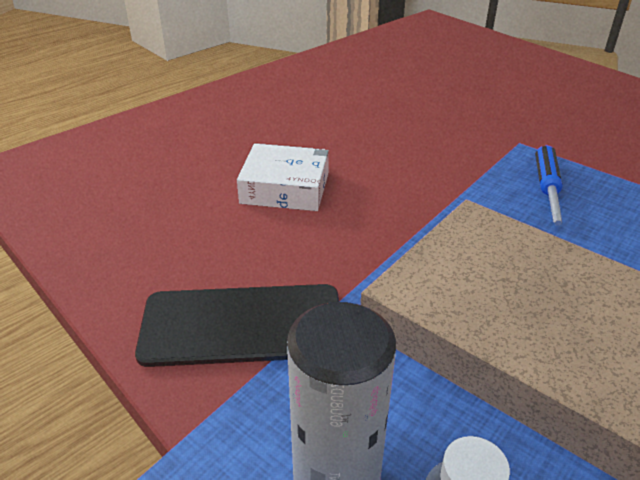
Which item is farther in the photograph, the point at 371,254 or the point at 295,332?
the point at 371,254

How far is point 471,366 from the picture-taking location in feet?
1.369

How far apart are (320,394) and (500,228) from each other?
289mm

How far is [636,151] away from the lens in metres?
0.694

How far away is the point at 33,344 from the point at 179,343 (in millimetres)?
1312

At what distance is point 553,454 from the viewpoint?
39.5 cm

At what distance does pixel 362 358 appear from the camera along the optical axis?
28.5 centimetres

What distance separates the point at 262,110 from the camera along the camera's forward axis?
2.526 feet

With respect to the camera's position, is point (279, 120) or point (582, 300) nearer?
point (582, 300)

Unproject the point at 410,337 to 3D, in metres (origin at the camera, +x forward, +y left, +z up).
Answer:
(0.445, -0.066, -0.071)

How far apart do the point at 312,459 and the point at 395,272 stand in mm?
186

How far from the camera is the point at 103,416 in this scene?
4.649ft

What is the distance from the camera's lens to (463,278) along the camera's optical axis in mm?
469

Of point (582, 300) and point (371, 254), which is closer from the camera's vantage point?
point (582, 300)

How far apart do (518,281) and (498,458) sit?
20.3 centimetres

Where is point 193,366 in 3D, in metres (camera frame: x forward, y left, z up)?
(0.451, 0.093, -0.093)

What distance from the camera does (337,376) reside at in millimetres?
278
